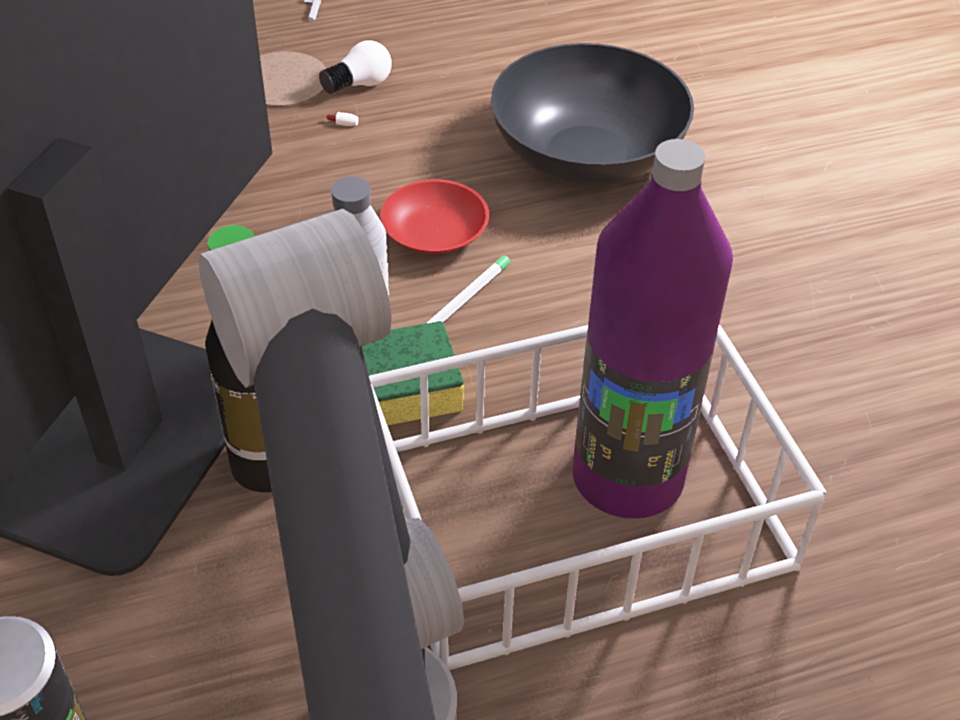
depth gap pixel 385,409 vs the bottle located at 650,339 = 18.4 cm
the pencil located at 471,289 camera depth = 112.2 cm
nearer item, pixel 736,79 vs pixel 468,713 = Pixel 468,713
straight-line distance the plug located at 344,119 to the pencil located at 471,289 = 27.4 cm
